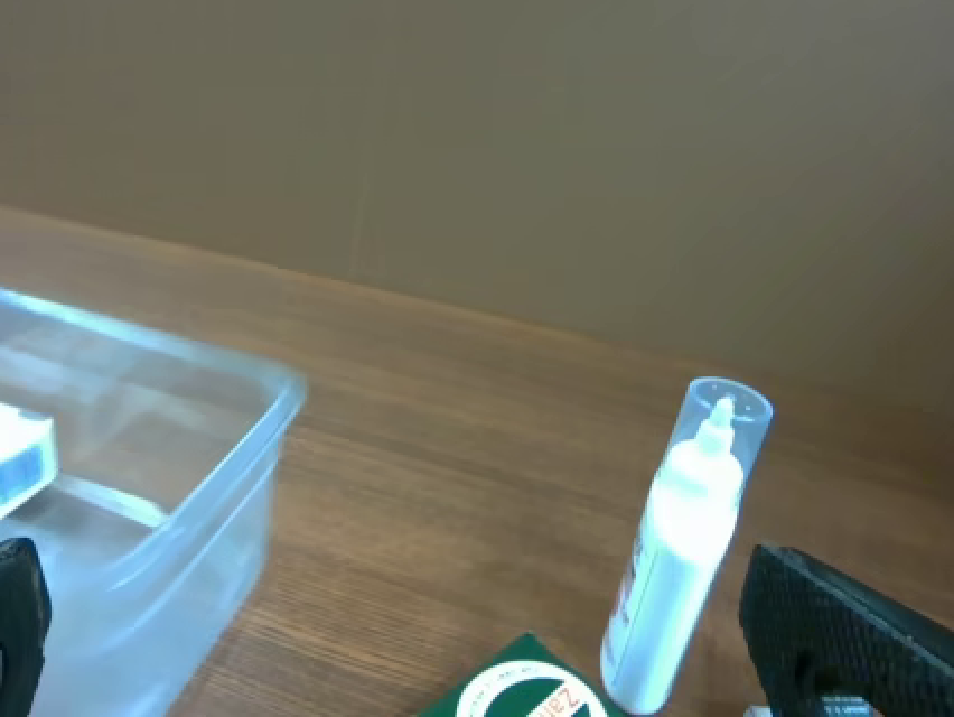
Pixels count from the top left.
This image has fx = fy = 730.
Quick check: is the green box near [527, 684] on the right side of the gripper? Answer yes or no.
Yes

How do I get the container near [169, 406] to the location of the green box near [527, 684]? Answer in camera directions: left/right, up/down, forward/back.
0.155 meters to the right; 0.096 meters down; 0.064 meters back

